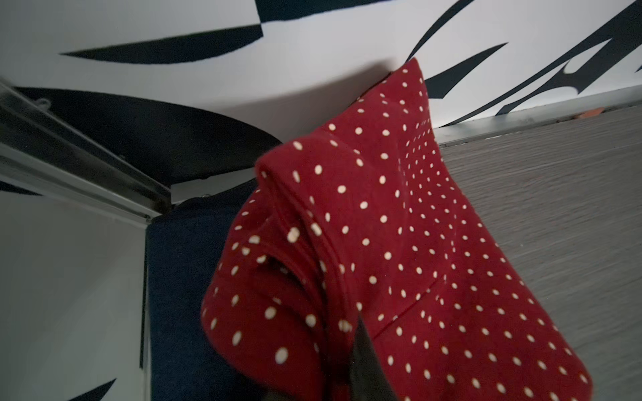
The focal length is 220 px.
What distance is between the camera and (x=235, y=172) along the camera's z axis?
0.252 m

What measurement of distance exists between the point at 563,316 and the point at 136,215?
399 mm

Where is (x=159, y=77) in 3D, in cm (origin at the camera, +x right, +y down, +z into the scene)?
(-10.9, -6.9, 14.5)

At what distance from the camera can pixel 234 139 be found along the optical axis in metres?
0.210

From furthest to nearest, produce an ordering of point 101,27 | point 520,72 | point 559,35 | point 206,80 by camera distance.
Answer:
point 520,72 → point 559,35 → point 206,80 → point 101,27

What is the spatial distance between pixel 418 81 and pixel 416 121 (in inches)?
1.39

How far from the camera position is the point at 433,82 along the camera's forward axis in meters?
0.215

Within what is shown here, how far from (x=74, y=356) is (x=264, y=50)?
23.7 centimetres

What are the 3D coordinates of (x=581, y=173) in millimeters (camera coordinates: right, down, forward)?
(274, -18, 242)

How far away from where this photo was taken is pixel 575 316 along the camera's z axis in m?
0.193

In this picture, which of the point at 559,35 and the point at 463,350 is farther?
the point at 559,35

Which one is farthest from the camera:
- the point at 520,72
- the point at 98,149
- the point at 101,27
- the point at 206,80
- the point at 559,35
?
the point at 520,72

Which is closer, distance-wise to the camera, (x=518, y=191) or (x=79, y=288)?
(x=79, y=288)

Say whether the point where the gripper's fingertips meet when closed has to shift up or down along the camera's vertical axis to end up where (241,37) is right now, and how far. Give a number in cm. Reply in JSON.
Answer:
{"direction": "up", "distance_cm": 14.0}

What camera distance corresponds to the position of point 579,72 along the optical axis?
258mm

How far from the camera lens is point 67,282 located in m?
0.162

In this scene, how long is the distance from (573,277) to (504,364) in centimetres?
15.2

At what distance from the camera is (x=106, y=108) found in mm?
154

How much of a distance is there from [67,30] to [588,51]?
0.424 metres

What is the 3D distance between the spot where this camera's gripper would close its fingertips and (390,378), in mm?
49

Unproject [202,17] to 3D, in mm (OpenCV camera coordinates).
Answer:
(-69, -90, 123)

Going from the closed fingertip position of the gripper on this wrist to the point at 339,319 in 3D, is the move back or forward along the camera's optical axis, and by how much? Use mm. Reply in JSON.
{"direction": "back", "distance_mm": 21}

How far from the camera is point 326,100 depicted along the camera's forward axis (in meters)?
0.198

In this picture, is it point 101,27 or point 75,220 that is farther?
point 75,220

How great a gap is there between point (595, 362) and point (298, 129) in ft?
1.020

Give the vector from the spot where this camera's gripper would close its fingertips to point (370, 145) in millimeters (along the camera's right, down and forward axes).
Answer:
(25, -76, 33)

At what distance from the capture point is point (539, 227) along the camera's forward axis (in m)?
0.220
